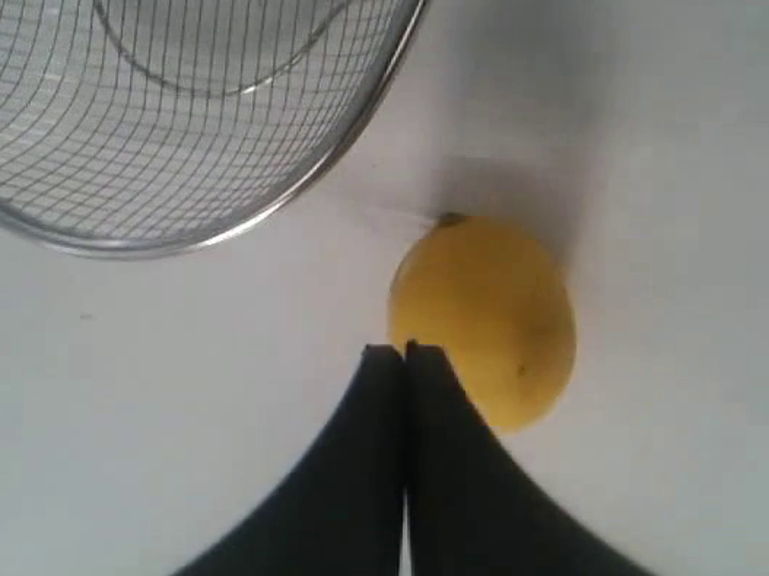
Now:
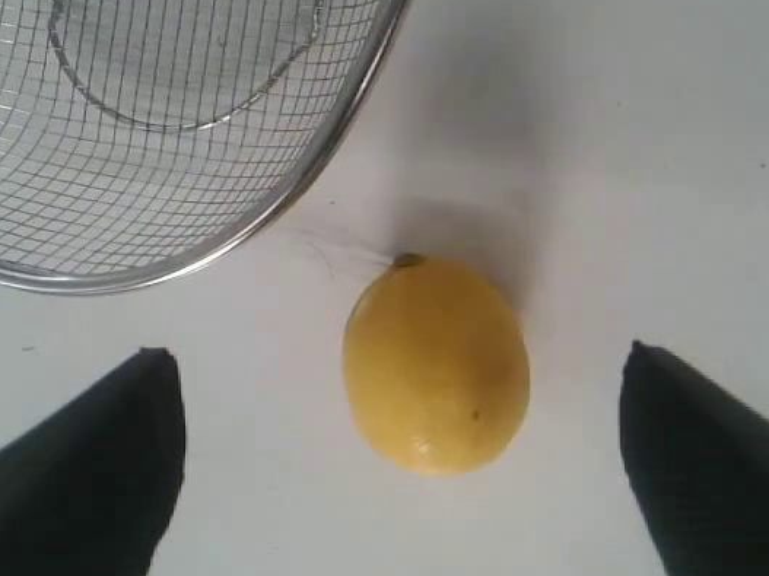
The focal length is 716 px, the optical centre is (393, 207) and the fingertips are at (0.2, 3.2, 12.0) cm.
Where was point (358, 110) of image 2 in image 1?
[398, 66]
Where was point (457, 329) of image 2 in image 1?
[502, 285]
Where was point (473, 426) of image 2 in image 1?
[520, 381]
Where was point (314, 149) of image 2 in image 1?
[355, 108]
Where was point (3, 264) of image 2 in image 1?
[58, 229]
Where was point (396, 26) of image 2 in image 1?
out of view
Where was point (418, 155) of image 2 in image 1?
[460, 115]
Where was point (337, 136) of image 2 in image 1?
[378, 94]
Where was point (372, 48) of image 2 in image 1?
[413, 0]
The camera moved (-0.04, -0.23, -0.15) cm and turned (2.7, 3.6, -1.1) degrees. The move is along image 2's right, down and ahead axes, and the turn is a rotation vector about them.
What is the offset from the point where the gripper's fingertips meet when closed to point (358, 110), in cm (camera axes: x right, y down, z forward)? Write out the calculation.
Same point in image 1: (398, 66)
Lens distortion: small, but the point shifts too little to triangulate reliably
Depth ≈ 18.9 cm
Right of the camera = (x − centre x) × depth / focal length = (358 − 393) × 18.9 / 716 = -0.9 cm
Down from the camera = (y − centre y) × depth / focal length = (110 − 207) × 18.9 / 716 = -2.6 cm
From the fingertips = (right, down, depth) − fingertips = (-0.9, -2.6, 18.9) − (0.2, 3.2, 12.0) = (-1.1, -5.8, 6.9) cm
Would closing now pinch that exact spot? no
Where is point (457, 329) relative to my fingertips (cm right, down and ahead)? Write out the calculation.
Same point in image 1: (502, 285)
Lens distortion: small
With the camera's turn undone = (502, 285) rotated by (-2.7, -3.6, 1.1) degrees = (455, 320)
Shift in y = 320 − 329 = -9 px, too small to triangulate
Depth ≈ 20.7 cm
Right of the camera = (x − centre x) × depth / focal length = (457 − 393) × 20.7 / 716 = 1.9 cm
Down from the camera = (y − centre y) × depth / focal length = (329 − 207) × 20.7 / 716 = 3.5 cm
From the fingertips = (right, down, depth) − fingertips = (1.9, 3.5, 20.7) − (0.2, 3.2, 12.0) = (1.7, 0.3, 8.7) cm
Would closing now pinch that exact spot? no
